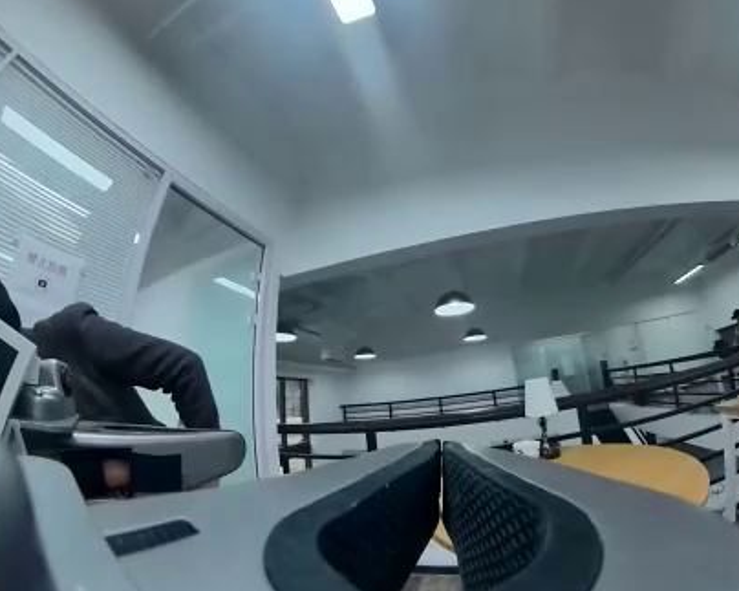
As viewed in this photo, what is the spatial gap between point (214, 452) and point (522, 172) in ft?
7.222

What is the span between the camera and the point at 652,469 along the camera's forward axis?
49.0 centimetres

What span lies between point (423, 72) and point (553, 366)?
620.0cm

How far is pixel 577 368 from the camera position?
5.032m

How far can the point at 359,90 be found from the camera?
2217 millimetres

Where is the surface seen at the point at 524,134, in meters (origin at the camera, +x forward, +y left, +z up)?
(1.836, -1.171, 1.342)

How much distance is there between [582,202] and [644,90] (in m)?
1.732

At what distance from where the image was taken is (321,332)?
17.373ft

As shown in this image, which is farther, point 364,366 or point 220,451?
point 364,366

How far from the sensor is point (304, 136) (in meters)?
2.642

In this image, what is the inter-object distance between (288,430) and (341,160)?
2356 millimetres

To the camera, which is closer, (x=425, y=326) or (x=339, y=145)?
(x=339, y=145)

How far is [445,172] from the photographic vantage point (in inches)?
79.10

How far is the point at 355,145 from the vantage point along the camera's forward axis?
256.0 cm

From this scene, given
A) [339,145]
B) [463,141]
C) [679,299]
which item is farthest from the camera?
[679,299]

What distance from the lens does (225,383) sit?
1751 millimetres

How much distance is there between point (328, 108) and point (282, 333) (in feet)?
9.970

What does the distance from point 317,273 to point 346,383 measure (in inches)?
226.07

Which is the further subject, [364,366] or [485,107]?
[364,366]

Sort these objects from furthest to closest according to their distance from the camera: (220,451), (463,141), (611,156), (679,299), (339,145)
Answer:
(679,299), (339,145), (463,141), (611,156), (220,451)

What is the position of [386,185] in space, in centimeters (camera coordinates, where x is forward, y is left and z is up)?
(221.1, -11.7, 89.6)

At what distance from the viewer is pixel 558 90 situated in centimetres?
182.3

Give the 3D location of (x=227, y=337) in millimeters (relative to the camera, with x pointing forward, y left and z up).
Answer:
(1840, 956, -268)
